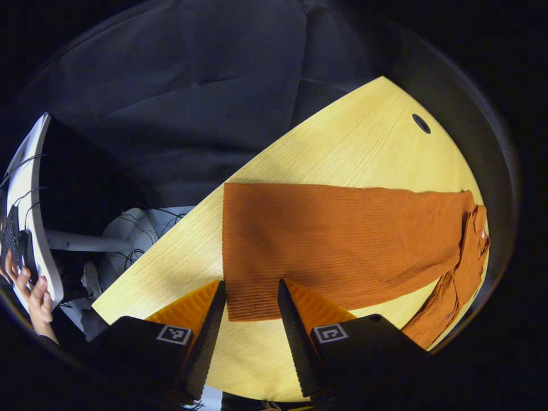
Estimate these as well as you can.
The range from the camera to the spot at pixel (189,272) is 13.4 centimetres.
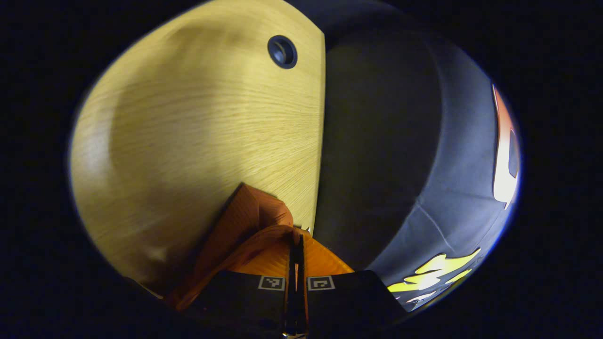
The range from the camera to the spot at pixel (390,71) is 12.7 centimetres.
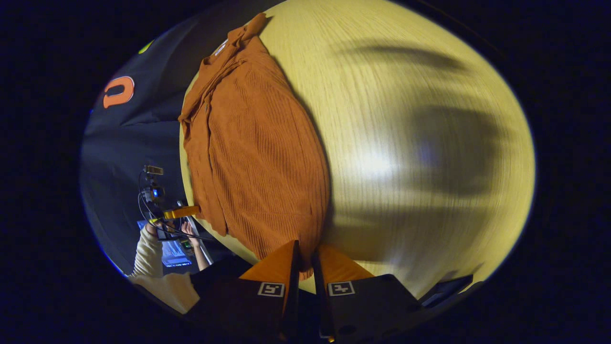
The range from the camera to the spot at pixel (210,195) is 27.9 centimetres.
